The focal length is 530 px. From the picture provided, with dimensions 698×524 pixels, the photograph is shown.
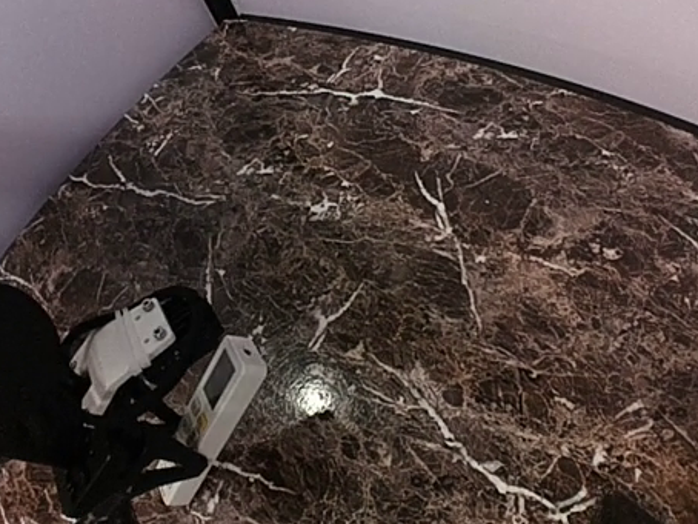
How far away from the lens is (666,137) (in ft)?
1.419

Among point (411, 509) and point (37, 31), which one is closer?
point (411, 509)

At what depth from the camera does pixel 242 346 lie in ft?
1.138

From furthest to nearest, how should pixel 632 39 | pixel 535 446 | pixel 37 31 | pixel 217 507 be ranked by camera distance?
pixel 37 31, pixel 632 39, pixel 217 507, pixel 535 446

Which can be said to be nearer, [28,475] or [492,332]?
[492,332]

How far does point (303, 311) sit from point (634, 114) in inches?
14.68

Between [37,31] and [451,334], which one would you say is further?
[37,31]

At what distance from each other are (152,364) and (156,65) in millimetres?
637

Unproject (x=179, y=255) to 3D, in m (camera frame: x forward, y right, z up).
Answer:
(0.517, -0.173, 0.006)

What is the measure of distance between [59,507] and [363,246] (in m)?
0.375

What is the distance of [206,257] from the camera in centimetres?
50.5

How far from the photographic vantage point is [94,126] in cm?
71.1

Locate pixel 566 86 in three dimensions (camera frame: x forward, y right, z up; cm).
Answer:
(49.9, 22.7, 18.4)

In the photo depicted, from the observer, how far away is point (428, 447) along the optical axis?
1.162ft

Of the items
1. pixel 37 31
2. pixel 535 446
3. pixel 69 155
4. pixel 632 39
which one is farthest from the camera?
pixel 69 155

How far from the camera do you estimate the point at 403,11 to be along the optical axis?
59.0 cm

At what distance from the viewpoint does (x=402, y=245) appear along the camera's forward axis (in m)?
0.451

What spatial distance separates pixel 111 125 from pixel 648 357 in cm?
75.9

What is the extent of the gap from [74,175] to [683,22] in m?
0.744

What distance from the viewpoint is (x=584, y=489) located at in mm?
308

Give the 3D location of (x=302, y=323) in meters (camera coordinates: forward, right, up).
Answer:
(0.437, -0.039, -0.051)

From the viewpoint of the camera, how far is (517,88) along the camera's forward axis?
51.4 cm

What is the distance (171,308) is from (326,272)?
19.4 cm
